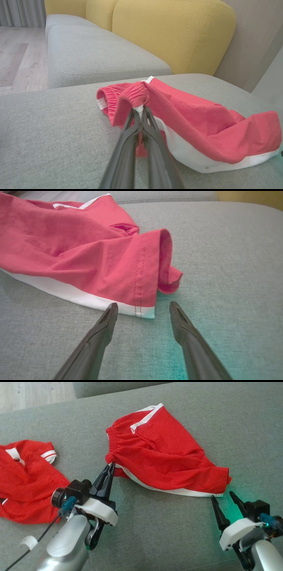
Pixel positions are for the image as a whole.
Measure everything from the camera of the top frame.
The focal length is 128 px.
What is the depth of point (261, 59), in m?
0.643
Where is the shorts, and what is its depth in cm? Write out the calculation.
Location: (198, 123)
Endpoints: (98, 102), (276, 153)
Apparent size = √((276 - 98)² + (153 - 102)²) = 185 px
Actual size ≈ 31.6 cm
Depth = focal length × actual size / apparent size = 128 × 31.6 / 185 = 21.9 cm
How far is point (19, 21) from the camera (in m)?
2.316
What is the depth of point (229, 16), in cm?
60.6
